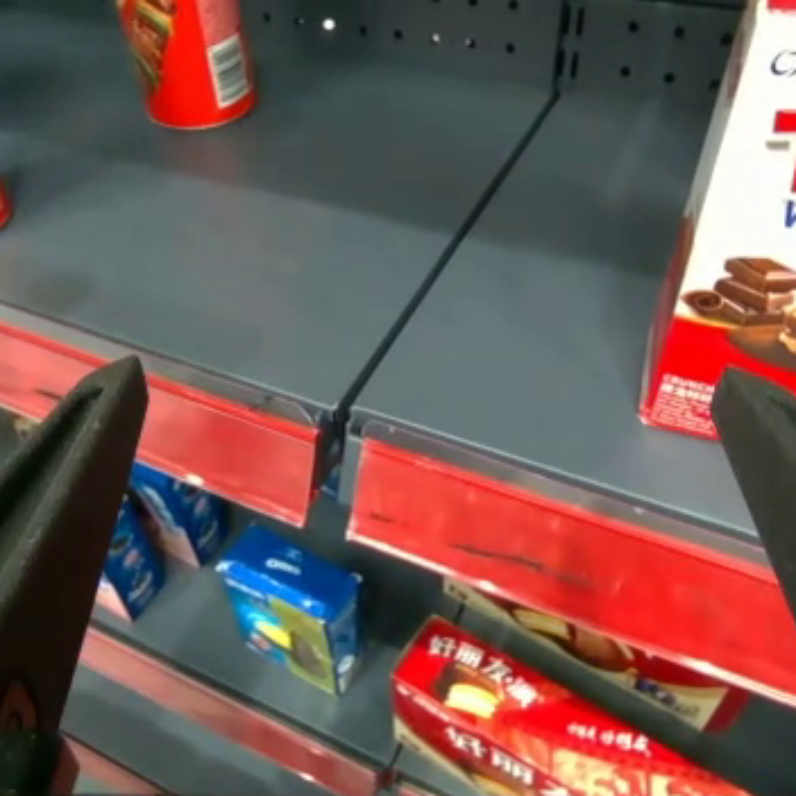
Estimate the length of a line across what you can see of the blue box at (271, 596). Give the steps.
True size ≈ 12.6 cm
Edges: (218, 570), (358, 640)
Size in the image = √((358 - 218)² + (640 - 570)²) = 157 px
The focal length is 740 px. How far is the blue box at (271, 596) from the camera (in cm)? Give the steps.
Distance = focal length · true size / size in the image = 740 · 12.6 / 157 = 59.4 cm
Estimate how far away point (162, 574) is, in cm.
70.9
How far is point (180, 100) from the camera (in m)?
0.428
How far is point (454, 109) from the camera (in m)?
0.442
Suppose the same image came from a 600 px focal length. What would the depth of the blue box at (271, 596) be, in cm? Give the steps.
Distance = focal length · true size / size in the image = 600 · 12.6 / 157 = 48.2 cm
